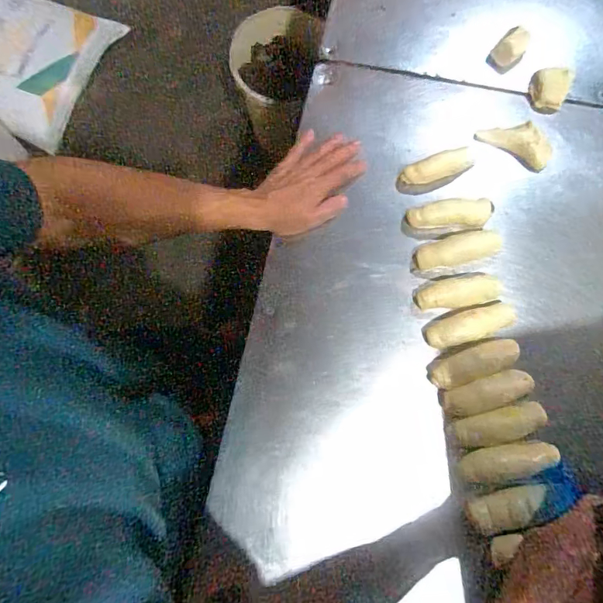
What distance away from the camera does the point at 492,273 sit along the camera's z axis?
1.682ft

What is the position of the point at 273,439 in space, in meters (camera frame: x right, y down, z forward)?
(-0.030, 0.157, 0.519)

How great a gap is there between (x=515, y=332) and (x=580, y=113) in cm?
33.5

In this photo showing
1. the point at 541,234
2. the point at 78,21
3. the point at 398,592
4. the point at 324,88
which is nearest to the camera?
the point at 398,592

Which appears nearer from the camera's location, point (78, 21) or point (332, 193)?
point (332, 193)

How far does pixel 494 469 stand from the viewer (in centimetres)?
47.6

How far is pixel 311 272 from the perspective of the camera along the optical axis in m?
0.539

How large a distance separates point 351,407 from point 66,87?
5.179 feet

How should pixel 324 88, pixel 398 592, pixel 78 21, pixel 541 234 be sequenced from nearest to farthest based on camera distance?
pixel 398 592 → pixel 541 234 → pixel 324 88 → pixel 78 21

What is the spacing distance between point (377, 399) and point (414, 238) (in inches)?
7.94

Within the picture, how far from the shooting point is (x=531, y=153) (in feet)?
1.756

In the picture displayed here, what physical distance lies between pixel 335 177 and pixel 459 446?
34.6cm

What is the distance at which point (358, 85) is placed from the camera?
1.907ft

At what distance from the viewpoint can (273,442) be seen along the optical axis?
20.41 inches

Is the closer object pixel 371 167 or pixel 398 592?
pixel 398 592

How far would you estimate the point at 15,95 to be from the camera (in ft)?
4.783

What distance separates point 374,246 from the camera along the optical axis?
53.9 centimetres

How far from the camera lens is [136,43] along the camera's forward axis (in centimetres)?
160.4

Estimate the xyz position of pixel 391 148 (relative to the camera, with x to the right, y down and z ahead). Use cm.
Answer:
(12.2, -20.6, 55.8)

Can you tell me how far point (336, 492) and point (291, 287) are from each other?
9.28 inches

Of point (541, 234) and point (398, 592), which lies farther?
point (541, 234)

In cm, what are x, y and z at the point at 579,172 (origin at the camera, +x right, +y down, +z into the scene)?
(37.2, -17.2, 54.3)

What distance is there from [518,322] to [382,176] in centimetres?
24.5
